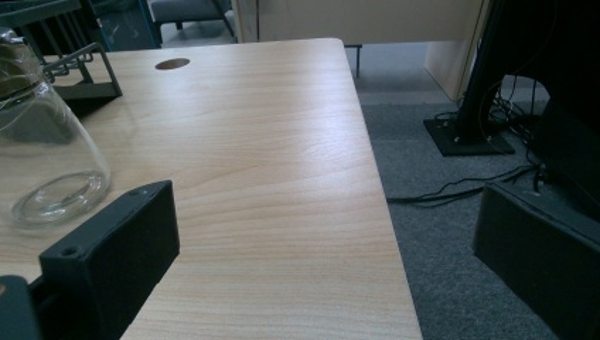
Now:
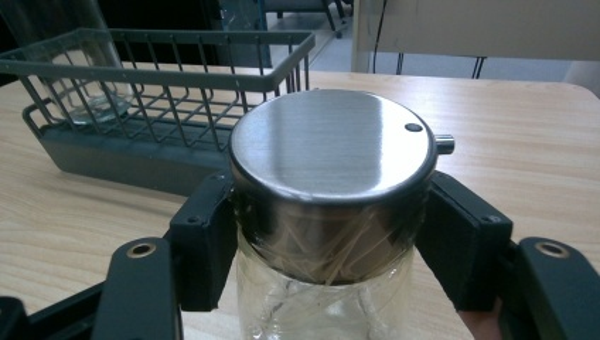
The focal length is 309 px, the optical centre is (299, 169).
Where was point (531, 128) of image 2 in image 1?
[286, 64]
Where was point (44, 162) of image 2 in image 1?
out of view
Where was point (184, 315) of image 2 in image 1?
out of view
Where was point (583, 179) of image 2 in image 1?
[297, 85]
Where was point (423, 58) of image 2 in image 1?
hidden
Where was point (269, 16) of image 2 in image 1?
[167, 27]
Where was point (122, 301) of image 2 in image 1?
on the gripper
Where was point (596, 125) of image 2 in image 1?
[328, 58]
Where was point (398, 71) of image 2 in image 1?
hidden
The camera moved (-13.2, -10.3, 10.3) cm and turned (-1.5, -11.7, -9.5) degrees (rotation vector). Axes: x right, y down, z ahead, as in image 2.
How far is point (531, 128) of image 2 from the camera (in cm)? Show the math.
Match in image 1: (286, 64)
Lens distortion: small
Corrected for the turn = (286, 64) rotated by (1.5, 11.7, 9.5) degrees = (368, 57)
Shift in x = 368 - 531 = -163 px
Pixels from centre = 368 - 299 = 69 px
Depth = (focal length * move right - pixels from centre * move ahead) / shift = (309 * (-13.2) - 69 * 10.3) / (-163) = (-4078.8 - 710.7) / (-163) = -4789.5 / (-163) = 29.4 cm
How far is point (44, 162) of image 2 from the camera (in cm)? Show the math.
Match in image 1: out of view, so can't triangulate
Depth by eye: about 29.9 cm
